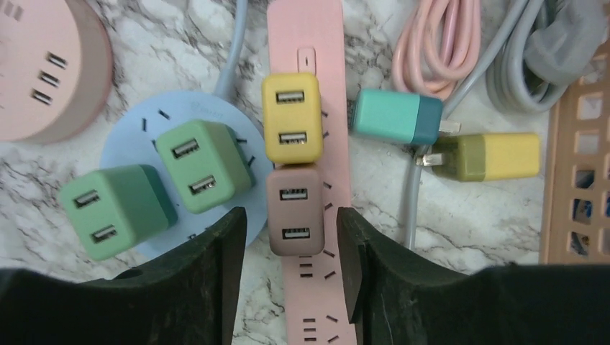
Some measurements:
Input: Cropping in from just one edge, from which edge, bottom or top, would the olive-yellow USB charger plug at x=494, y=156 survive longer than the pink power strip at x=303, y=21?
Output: top
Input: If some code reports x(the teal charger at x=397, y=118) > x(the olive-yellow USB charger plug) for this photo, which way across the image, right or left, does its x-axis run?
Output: left
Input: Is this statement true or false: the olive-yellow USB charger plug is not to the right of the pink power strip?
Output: false
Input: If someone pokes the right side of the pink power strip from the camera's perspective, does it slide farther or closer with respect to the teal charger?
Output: farther
